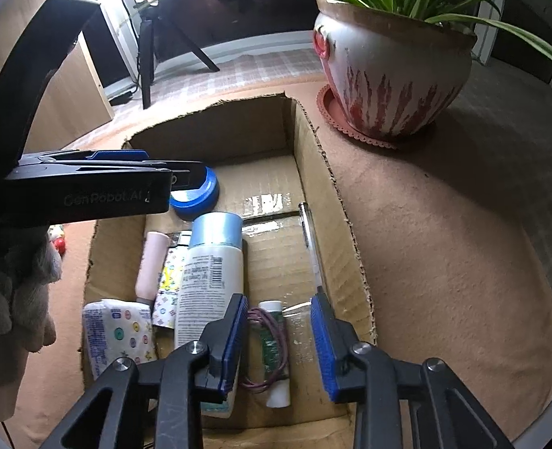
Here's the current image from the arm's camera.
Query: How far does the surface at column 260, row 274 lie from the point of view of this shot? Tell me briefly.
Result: Depth: 18.5 centimeters.
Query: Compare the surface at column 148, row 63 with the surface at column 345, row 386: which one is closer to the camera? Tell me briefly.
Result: That's the surface at column 345, row 386.
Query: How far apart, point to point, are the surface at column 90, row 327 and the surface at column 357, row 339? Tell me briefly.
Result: They're about 14.3 centimeters apart.
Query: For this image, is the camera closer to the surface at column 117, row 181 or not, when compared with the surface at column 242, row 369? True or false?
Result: true
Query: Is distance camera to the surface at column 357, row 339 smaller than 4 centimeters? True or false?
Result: false
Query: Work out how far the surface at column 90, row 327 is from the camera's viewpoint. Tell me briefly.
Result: It's roughly 10.6 centimeters from the lens.
